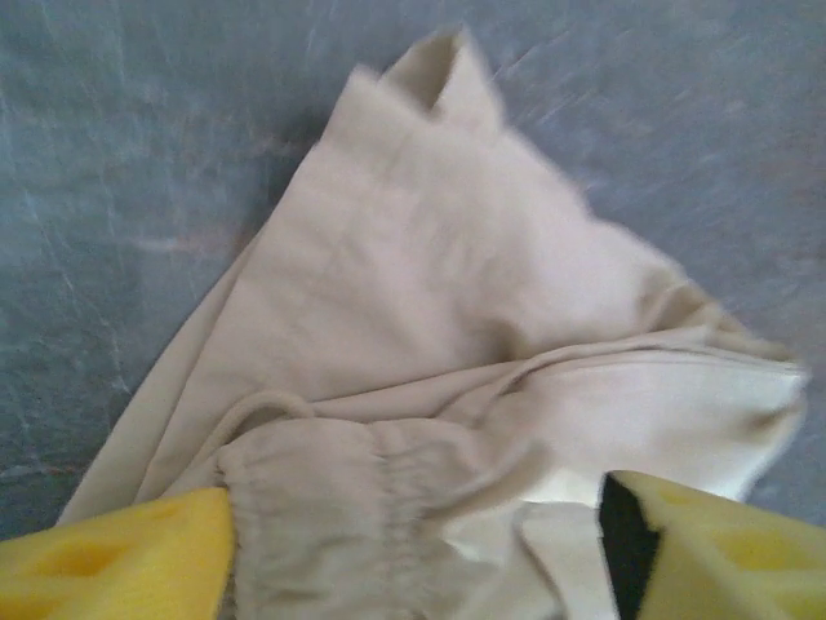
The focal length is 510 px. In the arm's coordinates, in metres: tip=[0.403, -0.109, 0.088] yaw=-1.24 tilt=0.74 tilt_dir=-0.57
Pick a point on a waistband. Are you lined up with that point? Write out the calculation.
Waistband: pixel (387, 491)
Going straight down, the gripper lands at: (340, 460)
Error right in the image ≈ 0.010 m
Error up in the image ≈ -0.009 m
Image right, in the arm's axes = (cos(yaw), sin(yaw)) = (cos(-1.24), sin(-1.24)) = (0.325, -0.946)
Image up, in the arm's axes = (-sin(yaw), cos(yaw)) = (0.946, 0.325)
Move = error right × image right + error up × image up = 0.010 × (0.325, -0.946) + (-0.009) × (0.946, 0.325) = (-0.005, -0.012) m
Goal = tip + move = (0.403, -0.109) + (-0.005, -0.012) = (0.398, -0.121) m
Length of the move = √((-0.005)² + (-0.012)²) = 0.013 m
Lined up (within 0.02 m)? 0.013 < 0.02, so yes
